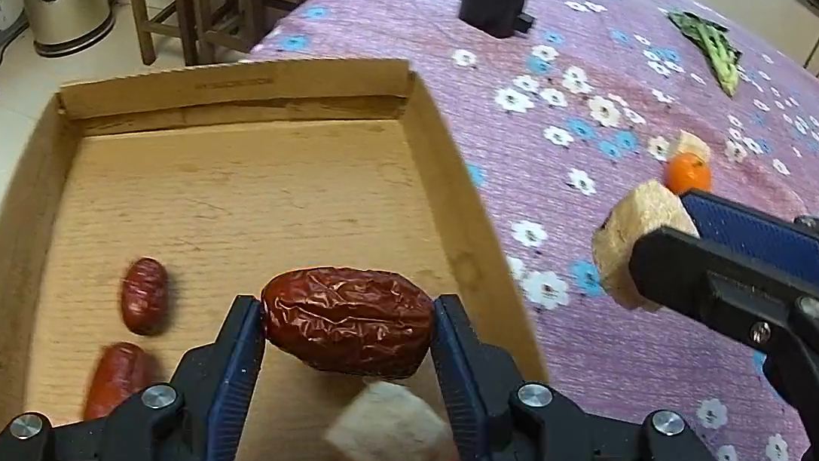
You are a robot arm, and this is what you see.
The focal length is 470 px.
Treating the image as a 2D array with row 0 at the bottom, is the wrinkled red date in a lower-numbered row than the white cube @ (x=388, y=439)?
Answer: No
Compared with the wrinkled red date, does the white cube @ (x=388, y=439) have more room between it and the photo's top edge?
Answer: Yes
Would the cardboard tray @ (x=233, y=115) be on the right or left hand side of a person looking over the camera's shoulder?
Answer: Left
